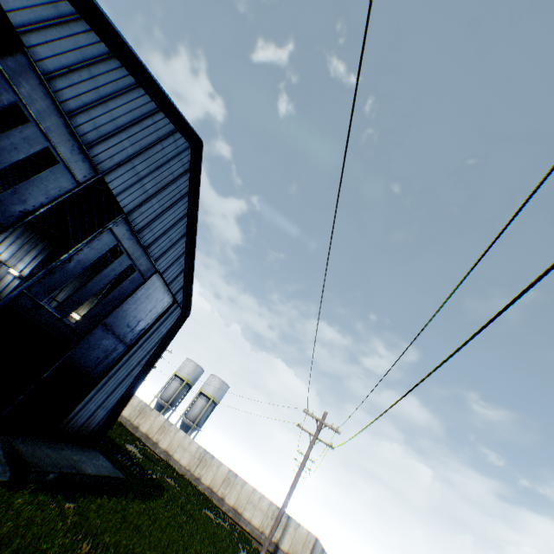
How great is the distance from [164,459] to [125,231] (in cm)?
3340

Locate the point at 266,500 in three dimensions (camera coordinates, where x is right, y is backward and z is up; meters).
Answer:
(-1.27, -32.47, -26.23)

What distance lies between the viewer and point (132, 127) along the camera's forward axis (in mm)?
13227

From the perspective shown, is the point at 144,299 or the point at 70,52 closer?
the point at 70,52

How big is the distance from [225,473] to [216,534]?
1306cm

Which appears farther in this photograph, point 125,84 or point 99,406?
point 99,406

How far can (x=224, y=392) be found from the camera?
47188mm

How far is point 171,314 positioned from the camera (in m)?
21.5

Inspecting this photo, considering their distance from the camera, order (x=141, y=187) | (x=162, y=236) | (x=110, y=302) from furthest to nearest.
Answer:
(x=162, y=236), (x=110, y=302), (x=141, y=187)

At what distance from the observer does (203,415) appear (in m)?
44.8

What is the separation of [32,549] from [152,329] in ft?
41.6

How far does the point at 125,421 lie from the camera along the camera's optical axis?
3825 centimetres

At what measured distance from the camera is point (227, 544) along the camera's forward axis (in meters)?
21.3

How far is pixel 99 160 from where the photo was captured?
1255 centimetres

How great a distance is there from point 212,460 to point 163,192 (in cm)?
3393

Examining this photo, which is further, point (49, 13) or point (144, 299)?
point (144, 299)

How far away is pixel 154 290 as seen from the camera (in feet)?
61.7

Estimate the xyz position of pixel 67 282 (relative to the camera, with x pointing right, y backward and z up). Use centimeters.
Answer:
(-1005, -1327, -27)

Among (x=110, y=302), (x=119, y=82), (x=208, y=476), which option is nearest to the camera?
(x=119, y=82)

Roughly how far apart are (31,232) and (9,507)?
99.2 feet

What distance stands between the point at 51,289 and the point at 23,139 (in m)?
6.33

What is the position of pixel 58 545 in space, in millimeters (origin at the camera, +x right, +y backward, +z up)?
(-7632, -9672, -9385)

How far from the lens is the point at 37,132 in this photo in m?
10.2
